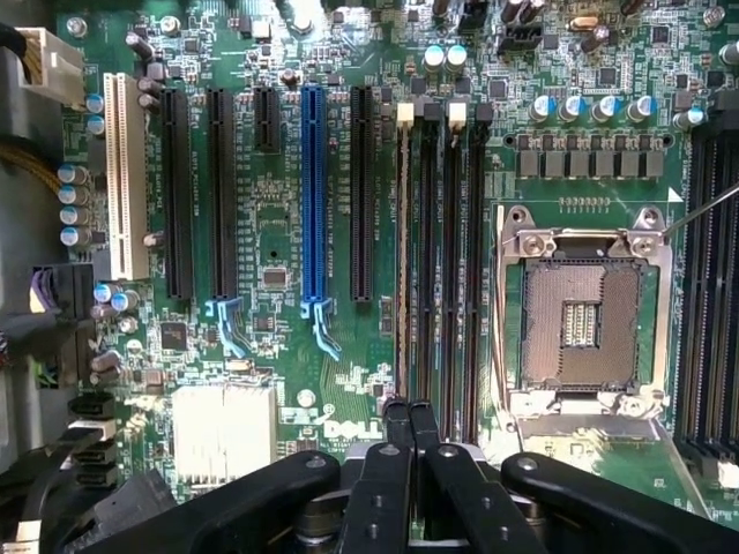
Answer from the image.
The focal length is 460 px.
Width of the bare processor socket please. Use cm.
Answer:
4.7 cm
